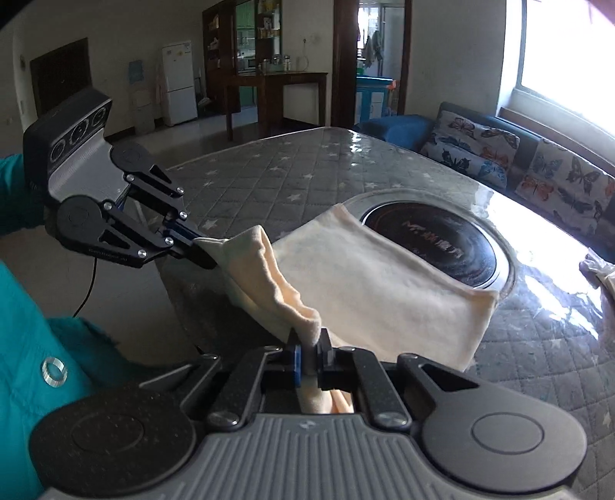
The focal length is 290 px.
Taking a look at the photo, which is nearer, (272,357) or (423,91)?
(272,357)

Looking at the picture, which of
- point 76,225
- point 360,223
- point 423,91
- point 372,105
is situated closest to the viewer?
point 76,225

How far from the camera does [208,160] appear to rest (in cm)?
66.8

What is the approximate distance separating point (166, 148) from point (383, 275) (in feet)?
11.620

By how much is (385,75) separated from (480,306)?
422.1cm

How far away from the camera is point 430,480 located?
0.036 m

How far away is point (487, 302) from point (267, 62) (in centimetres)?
319.0

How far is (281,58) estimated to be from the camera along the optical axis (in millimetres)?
2518

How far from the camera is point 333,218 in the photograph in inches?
17.18

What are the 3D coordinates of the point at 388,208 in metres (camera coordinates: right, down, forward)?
(0.144, -0.104, 0.485)

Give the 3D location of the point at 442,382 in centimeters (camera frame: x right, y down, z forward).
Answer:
(4.0, 3.4, 7.2)

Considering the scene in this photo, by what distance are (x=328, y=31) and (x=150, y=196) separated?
290.8 centimetres

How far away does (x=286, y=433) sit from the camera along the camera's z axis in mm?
52

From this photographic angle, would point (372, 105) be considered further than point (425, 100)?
Yes

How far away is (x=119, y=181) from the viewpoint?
0.670 ft

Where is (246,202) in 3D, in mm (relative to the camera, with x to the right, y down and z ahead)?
(-109, -116, 494)

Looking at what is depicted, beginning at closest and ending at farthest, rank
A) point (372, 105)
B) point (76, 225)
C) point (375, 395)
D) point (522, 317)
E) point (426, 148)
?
1. point (375, 395)
2. point (76, 225)
3. point (522, 317)
4. point (426, 148)
5. point (372, 105)

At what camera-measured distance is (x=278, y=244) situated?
0.380m

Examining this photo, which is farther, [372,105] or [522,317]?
[372,105]

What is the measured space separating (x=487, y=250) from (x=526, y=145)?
159.4 centimetres

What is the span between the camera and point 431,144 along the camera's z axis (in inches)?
62.72

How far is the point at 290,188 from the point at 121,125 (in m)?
4.722

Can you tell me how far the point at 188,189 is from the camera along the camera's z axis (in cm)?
54.2
